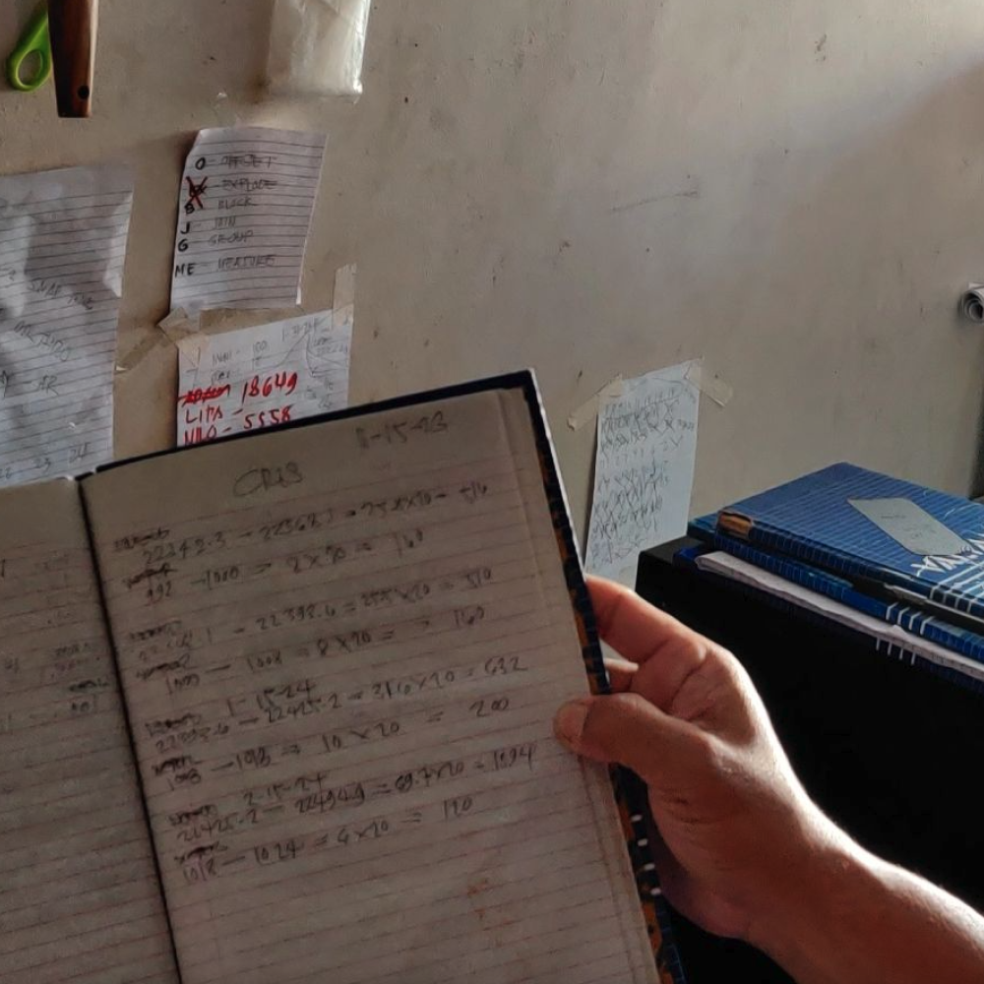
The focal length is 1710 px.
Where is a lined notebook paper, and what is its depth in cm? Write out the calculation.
Location: (244, 217)
Edge pixels: (216, 306), (274, 131)
Span in pixels = √((274 − 216)² + (306 − 131)²) = 184 px
Real span ≈ 14.5 cm
Distance from the camera = focal length × real span / span in pixels = 1710 × 14.5 / 184 = 134.8 cm
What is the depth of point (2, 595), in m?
0.94
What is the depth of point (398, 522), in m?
0.97
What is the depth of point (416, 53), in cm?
142.2
